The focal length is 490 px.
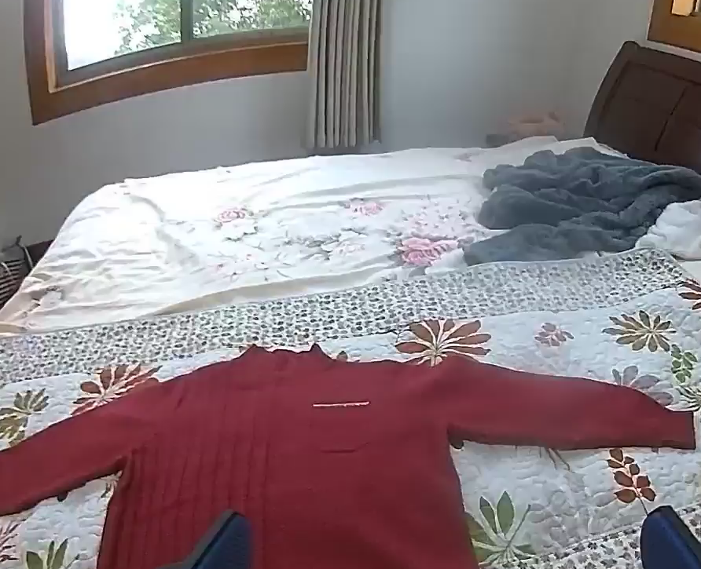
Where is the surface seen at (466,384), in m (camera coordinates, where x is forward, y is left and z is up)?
(0.693, -0.172, -0.148)

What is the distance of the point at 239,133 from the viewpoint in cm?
212.4

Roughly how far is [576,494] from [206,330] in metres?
0.703

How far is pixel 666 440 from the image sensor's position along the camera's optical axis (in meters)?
0.557

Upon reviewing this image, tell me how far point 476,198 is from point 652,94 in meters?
0.818

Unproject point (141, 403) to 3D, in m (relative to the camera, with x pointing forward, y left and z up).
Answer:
(0.710, 0.343, -0.174)

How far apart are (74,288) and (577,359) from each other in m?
1.147

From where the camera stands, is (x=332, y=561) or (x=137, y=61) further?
(x=137, y=61)

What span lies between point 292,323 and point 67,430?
1.498 feet

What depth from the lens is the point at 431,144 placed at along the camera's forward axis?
2.175 metres

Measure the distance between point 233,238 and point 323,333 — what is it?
49.8 cm

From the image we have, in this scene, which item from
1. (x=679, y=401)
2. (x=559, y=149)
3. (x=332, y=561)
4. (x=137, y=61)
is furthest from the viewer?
(x=137, y=61)

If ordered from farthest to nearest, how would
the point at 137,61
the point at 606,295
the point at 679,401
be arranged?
the point at 137,61 > the point at 606,295 > the point at 679,401

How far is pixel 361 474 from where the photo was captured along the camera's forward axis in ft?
1.872

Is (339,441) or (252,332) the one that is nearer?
(339,441)

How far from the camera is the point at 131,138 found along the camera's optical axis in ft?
6.740

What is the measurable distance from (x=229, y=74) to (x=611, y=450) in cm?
207.7

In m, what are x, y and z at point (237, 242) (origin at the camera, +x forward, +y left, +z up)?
(1.226, 0.293, 0.115)

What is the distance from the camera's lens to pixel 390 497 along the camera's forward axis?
534 millimetres

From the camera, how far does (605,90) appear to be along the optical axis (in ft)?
5.402

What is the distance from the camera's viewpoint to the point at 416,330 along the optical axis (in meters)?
0.840

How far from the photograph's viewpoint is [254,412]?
0.681 m

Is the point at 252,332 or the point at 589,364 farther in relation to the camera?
the point at 252,332
